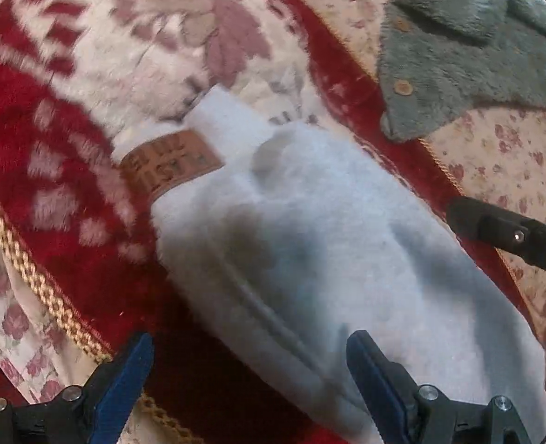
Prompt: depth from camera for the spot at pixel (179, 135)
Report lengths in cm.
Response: 15.1 centimetres

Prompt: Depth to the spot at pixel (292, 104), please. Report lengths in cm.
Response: 31.8 centimetres

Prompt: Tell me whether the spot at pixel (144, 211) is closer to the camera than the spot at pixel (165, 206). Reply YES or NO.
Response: NO

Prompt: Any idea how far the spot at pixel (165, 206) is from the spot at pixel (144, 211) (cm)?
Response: 4.5 centimetres

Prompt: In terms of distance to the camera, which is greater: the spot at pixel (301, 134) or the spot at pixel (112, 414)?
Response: the spot at pixel (301, 134)

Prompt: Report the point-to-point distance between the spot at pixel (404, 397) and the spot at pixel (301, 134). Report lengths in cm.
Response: 12.4 centimetres

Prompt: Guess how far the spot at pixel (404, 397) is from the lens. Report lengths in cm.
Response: 6.7 centimetres

